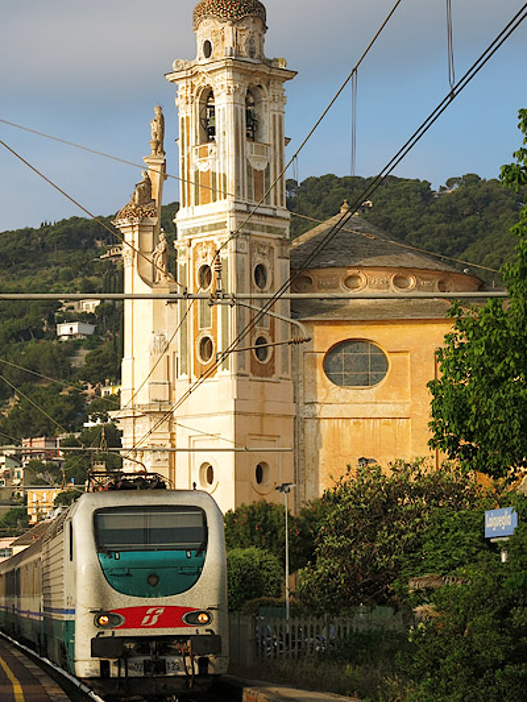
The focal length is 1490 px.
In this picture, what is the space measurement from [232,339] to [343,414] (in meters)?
7.22

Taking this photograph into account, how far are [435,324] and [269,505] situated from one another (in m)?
13.5

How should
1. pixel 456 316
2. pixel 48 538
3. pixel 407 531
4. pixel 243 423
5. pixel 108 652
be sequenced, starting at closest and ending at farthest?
1. pixel 108 652
2. pixel 456 316
3. pixel 48 538
4. pixel 407 531
5. pixel 243 423

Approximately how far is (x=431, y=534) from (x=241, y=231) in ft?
110

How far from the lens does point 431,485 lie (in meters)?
62.8

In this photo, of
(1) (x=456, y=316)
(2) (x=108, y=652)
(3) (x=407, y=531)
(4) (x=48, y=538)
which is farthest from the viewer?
(3) (x=407, y=531)

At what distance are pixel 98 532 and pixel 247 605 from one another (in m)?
34.3

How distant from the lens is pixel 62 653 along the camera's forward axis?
28.9 m

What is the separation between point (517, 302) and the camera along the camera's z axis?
76.1 feet

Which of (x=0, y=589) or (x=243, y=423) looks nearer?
(x=0, y=589)

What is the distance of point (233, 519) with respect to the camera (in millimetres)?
73064

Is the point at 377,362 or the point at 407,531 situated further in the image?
the point at 377,362

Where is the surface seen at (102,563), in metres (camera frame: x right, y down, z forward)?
(-2.64, 3.46, 24.44)

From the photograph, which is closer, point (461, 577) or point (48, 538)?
point (461, 577)

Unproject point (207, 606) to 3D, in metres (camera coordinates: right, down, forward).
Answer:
(-0.92, 4.20, 24.66)

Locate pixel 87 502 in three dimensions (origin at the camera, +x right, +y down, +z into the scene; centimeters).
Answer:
(-295, 254, 2508)

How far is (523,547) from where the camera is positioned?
24.9m

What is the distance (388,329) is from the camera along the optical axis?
79589 millimetres

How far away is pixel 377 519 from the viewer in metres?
61.0

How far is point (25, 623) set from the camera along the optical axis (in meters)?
45.9

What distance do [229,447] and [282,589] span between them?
37.0 feet

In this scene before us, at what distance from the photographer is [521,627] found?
23.4m

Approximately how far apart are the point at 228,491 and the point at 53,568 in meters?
45.7
